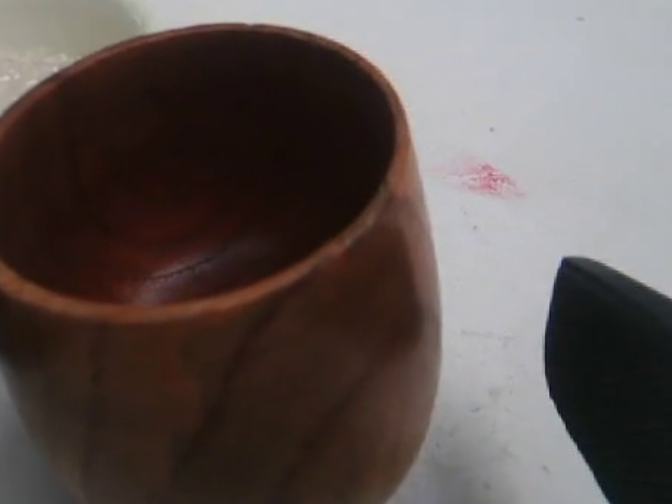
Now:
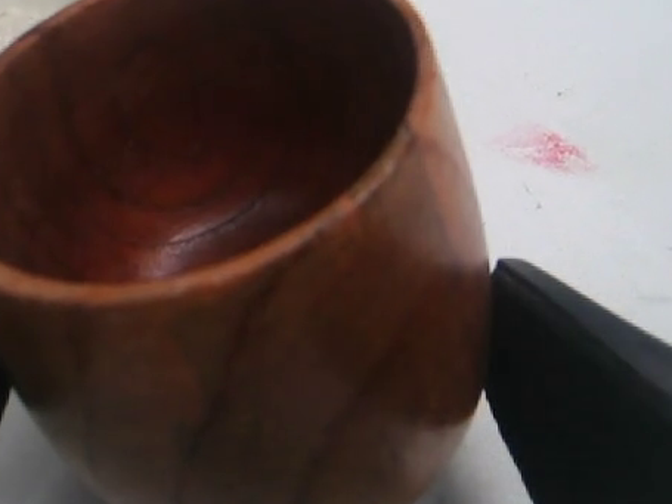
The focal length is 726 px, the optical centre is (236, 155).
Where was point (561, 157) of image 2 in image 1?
[494, 184]
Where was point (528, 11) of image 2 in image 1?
[461, 57]
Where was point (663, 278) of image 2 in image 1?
hidden
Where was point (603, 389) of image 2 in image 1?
on the gripper
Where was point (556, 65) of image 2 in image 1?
[487, 105]
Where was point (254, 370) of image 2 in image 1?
moved
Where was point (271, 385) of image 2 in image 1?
moved
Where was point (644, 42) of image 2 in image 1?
[562, 85]
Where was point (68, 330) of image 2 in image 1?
moved
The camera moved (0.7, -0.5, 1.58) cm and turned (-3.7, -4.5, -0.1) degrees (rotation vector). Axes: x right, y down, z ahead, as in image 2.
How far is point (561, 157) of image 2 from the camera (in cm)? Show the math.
Same point in image 1: (494, 184)
Lens distortion: small
Without the rotation = (494, 184) rotated by (3.7, 4.5, 0.1) degrees = (560, 138)
Shift in y = 138 - 157 = -19 px
Pixels from centre = 138 - 155 = -17 px
Depth = (focal length * move down - pixels from centre * move ahead) / shift = (726 * (-0.5) - (-17) * 1.58) / (-19) = (-363 - (-26.86)) / (-19) = -336.14 / (-19) = 17.7 cm
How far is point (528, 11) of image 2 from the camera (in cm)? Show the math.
Same point in image 1: (461, 57)
Lens distortion: small
Without the rotation = (461, 57) rotated by (3.7, 4.5, 0.1) degrees = (528, 6)
Shift in y = 6 - 11 = -5 px, too small to triangulate
Depth by eye: about 22.3 cm
